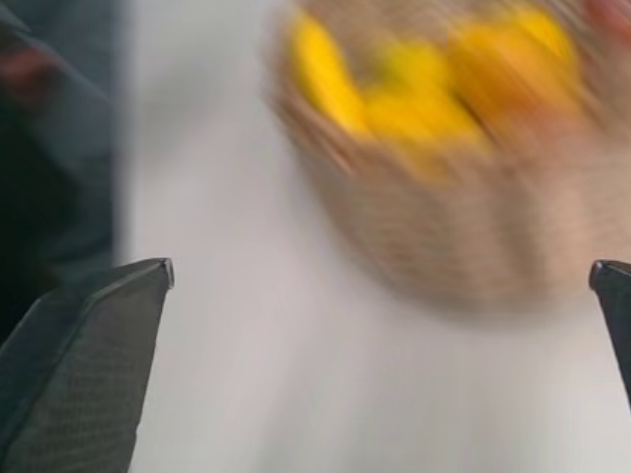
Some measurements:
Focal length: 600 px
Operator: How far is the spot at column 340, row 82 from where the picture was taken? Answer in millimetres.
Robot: About 271 millimetres.
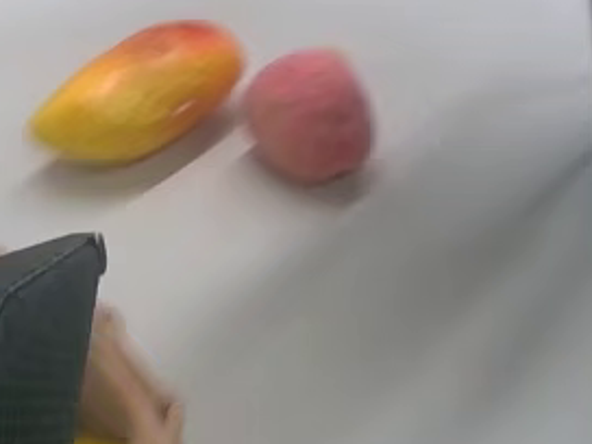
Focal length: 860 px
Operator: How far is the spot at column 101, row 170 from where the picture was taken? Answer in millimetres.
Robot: About 432 millimetres.
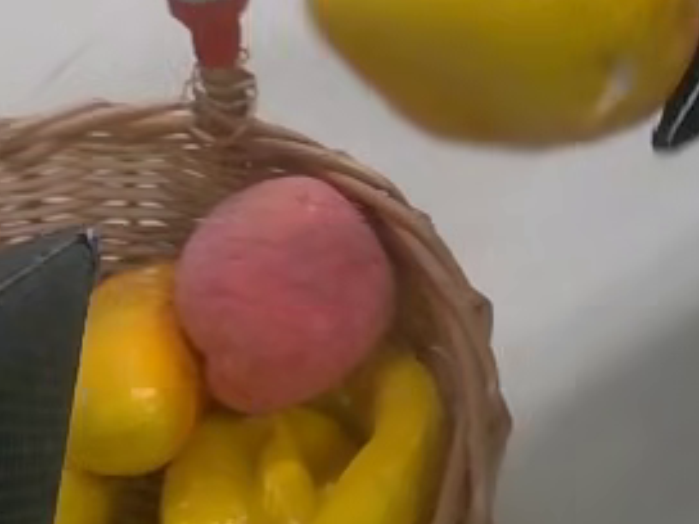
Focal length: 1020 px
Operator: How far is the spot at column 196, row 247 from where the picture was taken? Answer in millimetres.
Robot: About 280 millimetres.
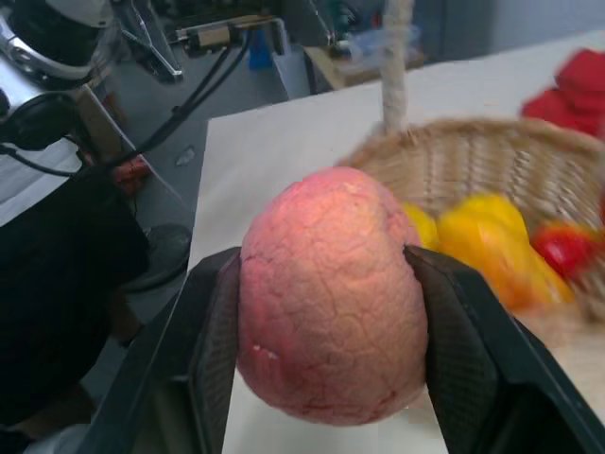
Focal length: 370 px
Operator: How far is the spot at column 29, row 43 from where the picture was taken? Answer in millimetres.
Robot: About 253 millimetres.
